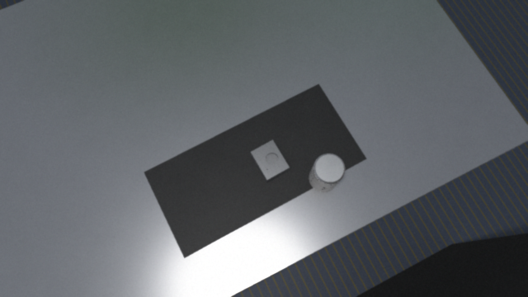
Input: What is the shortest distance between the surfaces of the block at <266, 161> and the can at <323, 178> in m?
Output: 0.05
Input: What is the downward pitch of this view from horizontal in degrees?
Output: 73
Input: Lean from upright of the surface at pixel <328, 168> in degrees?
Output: 90
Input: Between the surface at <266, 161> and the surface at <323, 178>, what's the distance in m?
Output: 0.17
